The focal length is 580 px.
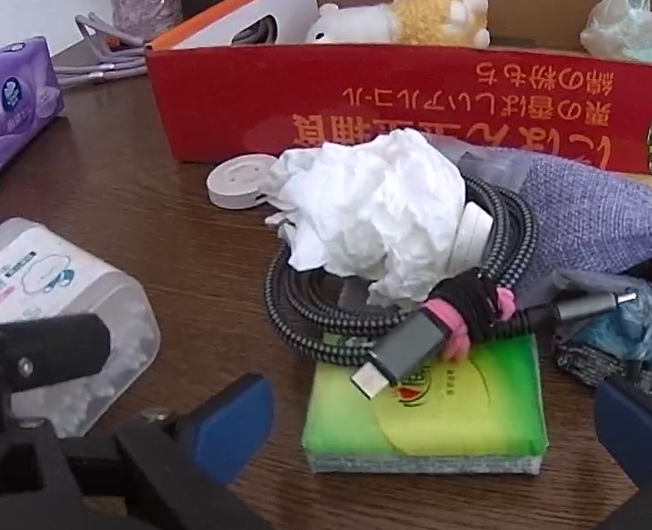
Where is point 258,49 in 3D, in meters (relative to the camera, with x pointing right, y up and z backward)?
(-0.034, 0.100, -0.260)

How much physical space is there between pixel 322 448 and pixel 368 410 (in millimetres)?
16

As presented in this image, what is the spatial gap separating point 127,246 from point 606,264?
0.212 metres

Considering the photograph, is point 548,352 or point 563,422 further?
point 548,352

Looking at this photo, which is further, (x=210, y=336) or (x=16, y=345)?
(x=210, y=336)

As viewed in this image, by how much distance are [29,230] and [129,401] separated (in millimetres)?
78

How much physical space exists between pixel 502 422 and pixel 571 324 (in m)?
0.045

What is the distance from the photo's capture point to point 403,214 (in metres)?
0.177

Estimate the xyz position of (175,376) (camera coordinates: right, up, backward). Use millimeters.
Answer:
(-55, -39, -202)

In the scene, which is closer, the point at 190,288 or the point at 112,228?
the point at 190,288

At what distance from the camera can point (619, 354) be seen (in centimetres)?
16.0

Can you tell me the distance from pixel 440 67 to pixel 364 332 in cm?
12.9

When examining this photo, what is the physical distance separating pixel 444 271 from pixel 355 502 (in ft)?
0.239

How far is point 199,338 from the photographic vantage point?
0.708ft

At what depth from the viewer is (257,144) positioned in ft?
0.983

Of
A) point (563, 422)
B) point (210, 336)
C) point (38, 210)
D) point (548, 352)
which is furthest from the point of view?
point (38, 210)

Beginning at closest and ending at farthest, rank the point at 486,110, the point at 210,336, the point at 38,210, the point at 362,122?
the point at 210,336 → the point at 486,110 → the point at 362,122 → the point at 38,210

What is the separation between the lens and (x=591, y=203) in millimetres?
179

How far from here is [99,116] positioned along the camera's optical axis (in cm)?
41.9

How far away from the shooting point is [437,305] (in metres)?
0.152

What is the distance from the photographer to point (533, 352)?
0.159 m

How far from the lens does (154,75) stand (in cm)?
29.3

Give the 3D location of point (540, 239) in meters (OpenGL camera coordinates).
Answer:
(0.071, 0.008, -0.184)
